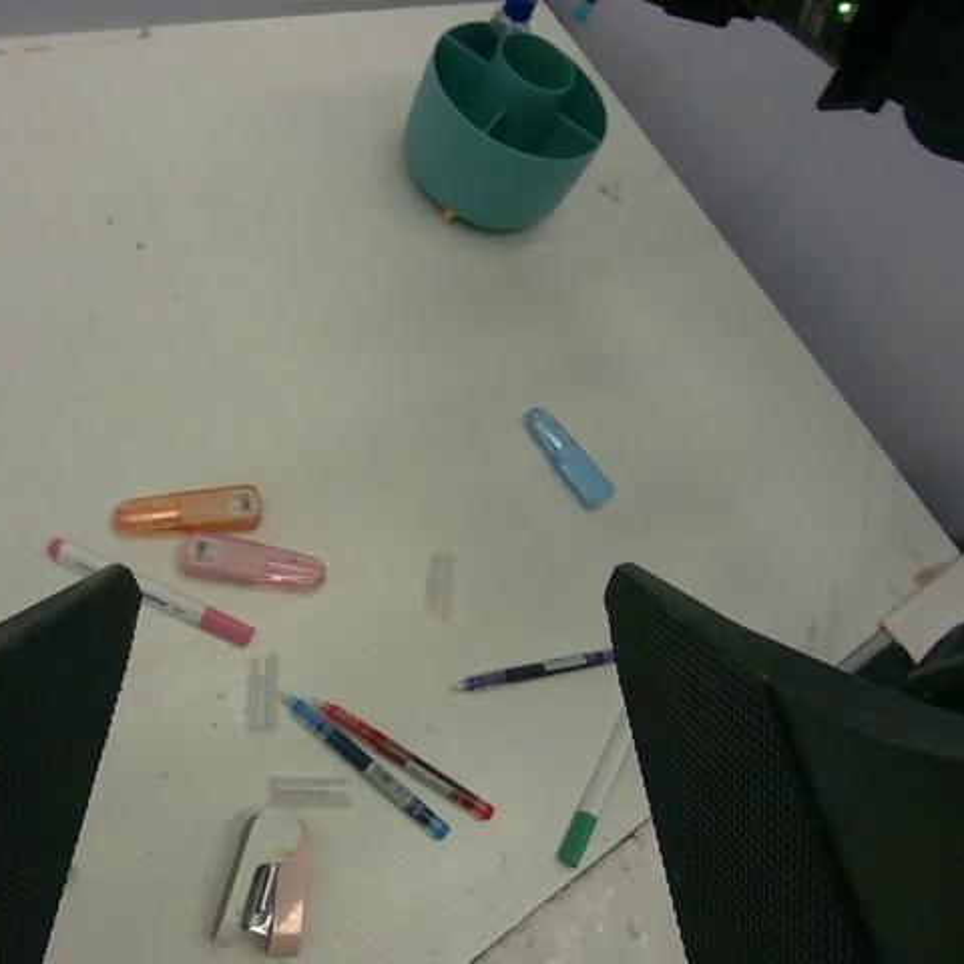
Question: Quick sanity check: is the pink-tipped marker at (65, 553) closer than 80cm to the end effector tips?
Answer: Yep

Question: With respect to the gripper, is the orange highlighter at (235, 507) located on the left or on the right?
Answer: Left

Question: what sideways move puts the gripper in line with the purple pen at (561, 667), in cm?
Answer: Right 10.8cm

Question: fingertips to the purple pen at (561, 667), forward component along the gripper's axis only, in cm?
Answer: 16.6cm

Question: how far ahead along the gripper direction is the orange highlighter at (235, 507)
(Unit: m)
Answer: 0.223m

